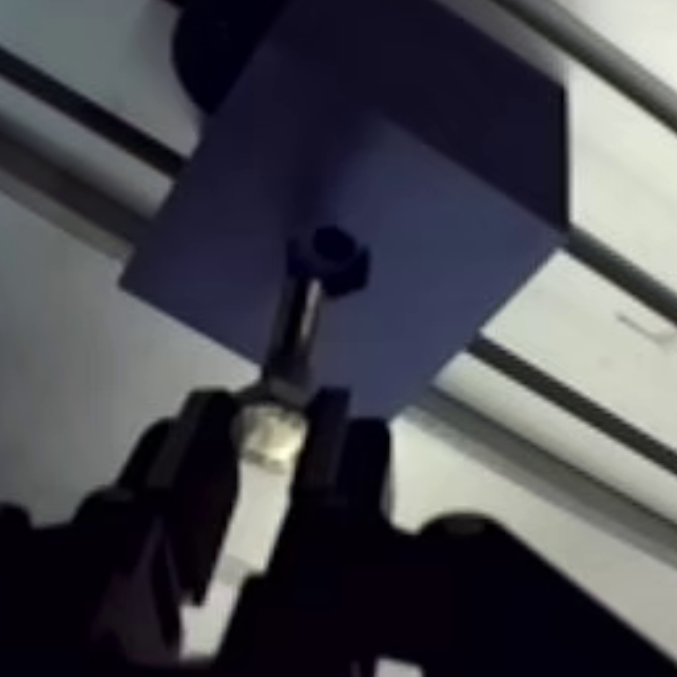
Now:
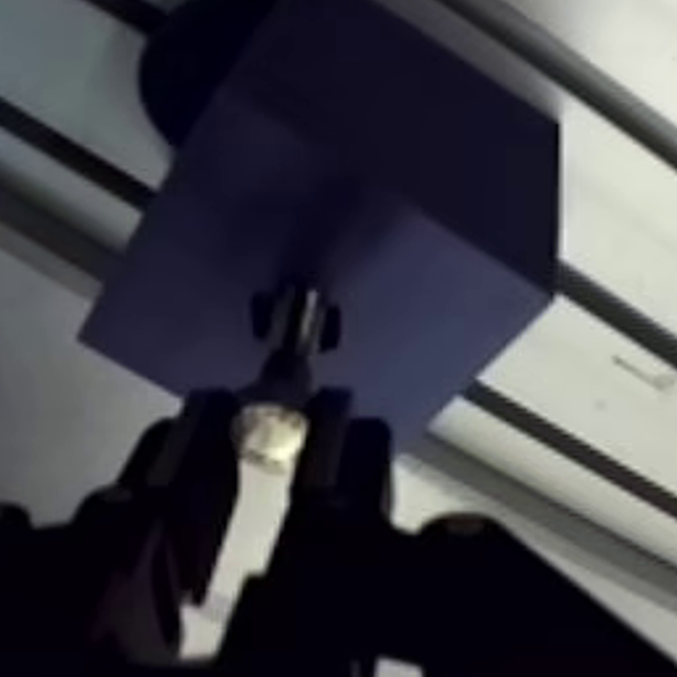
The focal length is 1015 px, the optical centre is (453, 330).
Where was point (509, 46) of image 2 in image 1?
[520, 17]
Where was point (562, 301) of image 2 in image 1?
[566, 259]
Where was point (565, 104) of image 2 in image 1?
[572, 71]
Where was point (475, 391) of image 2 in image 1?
[478, 343]
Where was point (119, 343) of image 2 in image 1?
[157, 290]
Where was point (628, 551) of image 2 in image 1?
[632, 510]
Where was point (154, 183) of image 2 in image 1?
[186, 151]
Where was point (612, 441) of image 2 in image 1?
[617, 398]
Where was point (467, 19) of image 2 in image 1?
out of view
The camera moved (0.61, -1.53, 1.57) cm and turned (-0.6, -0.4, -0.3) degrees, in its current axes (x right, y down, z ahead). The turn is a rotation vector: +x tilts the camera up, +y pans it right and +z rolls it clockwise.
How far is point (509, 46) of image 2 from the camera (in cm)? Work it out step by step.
Same point in image 1: (520, 17)
Lens distortion: too large to triangulate
Depth by eye ≈ 23.7 cm
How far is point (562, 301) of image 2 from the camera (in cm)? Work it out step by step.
Same point in image 1: (566, 259)
Lens distortion: small
Without the rotation = (566, 259) rotated by (0.6, 0.4, 0.3) degrees = (574, 249)
Parallax in y = 249 − 301 = -52 px
Pixels from centre = 249 − 330 = -81 px
Depth = (focal length × move down − pixels from centre × move ahead) ÷ parallax = (1015 × (-1.53) − (-81) × 1.57) ÷ (-52) = (-1552.95 − (-127.17)) ÷ (-52) = -1425.78 ÷ (-52) = 27.4 cm
